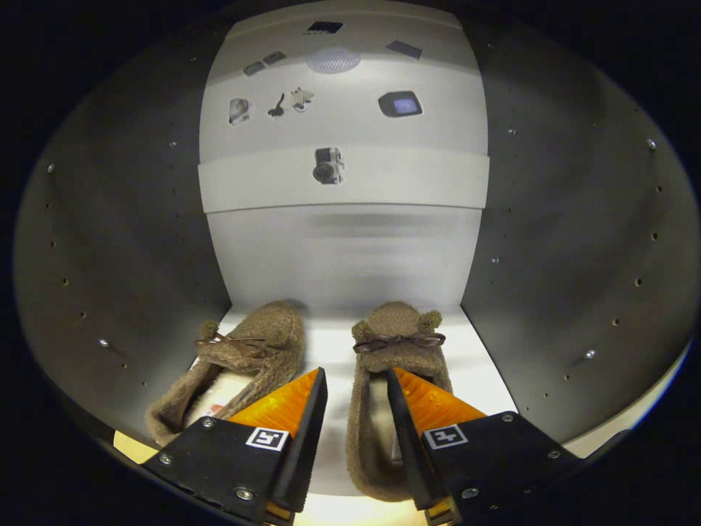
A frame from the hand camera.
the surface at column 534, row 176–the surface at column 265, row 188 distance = 10.6 in
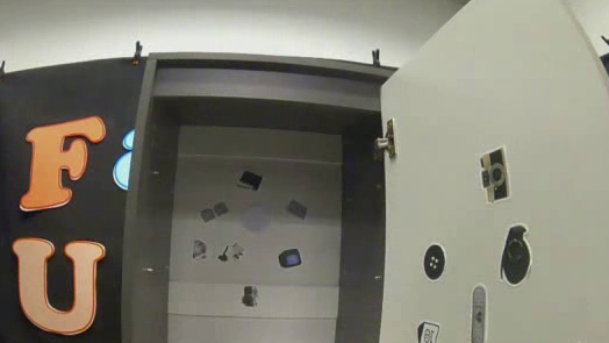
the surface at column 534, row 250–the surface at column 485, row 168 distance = 4.0 in
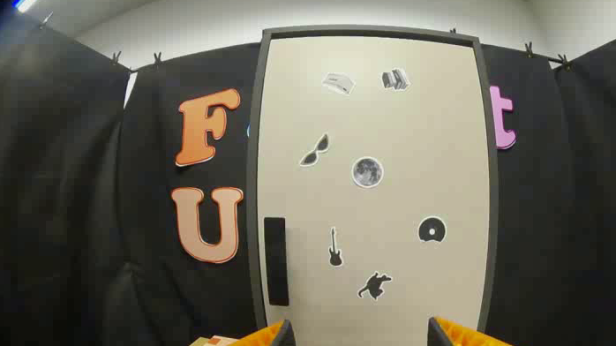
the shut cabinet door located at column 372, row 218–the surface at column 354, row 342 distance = 9.1 in
